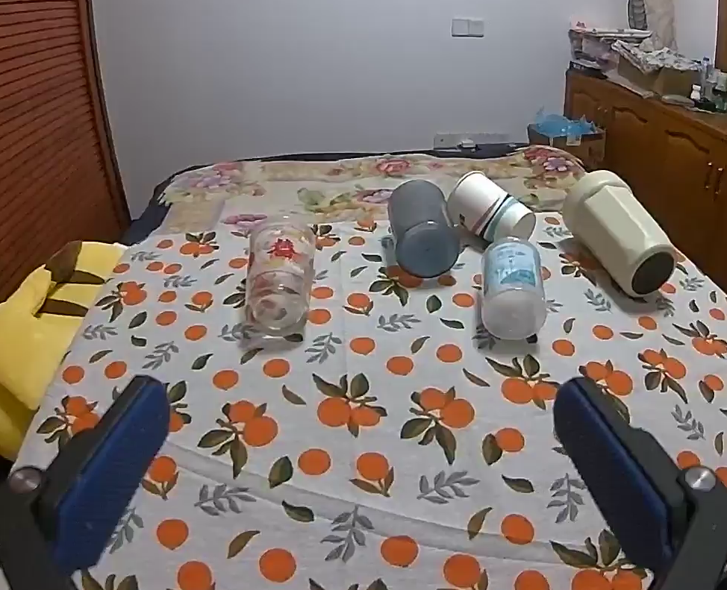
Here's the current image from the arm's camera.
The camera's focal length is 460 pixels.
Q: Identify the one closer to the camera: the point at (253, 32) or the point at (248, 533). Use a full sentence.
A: Looking at the point at (253, 32) and the point at (248, 533), what sits nearer the lens is the point at (248, 533).
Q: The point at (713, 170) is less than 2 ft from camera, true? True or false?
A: False.
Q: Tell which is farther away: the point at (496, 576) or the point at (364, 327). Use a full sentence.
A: From the camera's viewpoint, the farther of the point at (496, 576) and the point at (364, 327) is the point at (364, 327).
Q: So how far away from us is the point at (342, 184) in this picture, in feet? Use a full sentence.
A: The point at (342, 184) lies at roughly 4.5 ft from the camera.
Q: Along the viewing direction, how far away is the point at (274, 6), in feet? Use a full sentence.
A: In camera coordinates, the point at (274, 6) has a depth of 6.0 ft.
